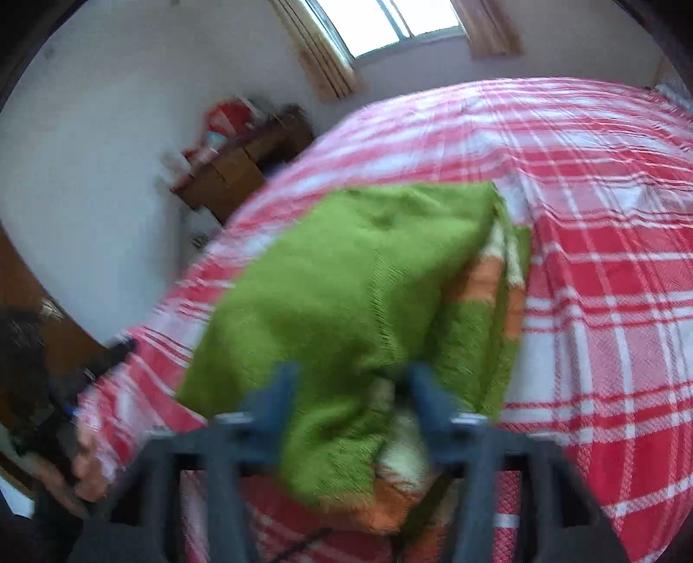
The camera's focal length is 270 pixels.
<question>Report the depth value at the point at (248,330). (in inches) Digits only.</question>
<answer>5.4</answer>
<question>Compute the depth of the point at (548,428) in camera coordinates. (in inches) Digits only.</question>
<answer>3.5</answer>
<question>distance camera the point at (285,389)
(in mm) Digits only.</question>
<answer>95</answer>
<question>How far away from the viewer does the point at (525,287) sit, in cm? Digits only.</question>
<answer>14.3</answer>
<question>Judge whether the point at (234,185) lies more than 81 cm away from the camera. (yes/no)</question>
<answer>Yes.</answer>
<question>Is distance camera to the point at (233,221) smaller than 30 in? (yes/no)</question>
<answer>Yes.</answer>
